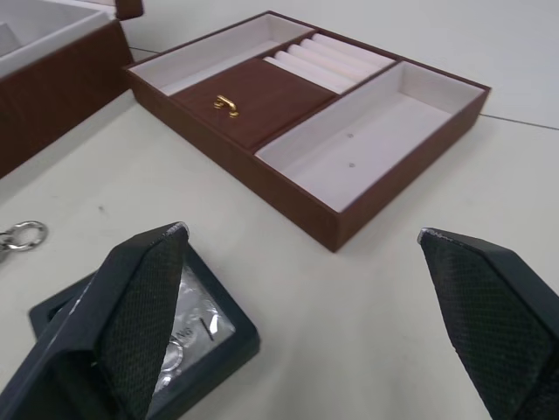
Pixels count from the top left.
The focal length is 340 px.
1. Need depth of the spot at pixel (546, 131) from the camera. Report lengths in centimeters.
23.1 cm
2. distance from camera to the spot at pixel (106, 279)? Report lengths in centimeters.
6.4 cm
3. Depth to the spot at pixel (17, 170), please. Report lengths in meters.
0.222 m
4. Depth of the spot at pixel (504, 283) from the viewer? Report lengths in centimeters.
6.7 cm
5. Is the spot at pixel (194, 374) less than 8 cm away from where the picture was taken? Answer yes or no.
no
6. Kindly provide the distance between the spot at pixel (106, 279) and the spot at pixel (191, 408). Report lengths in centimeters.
8.8 cm
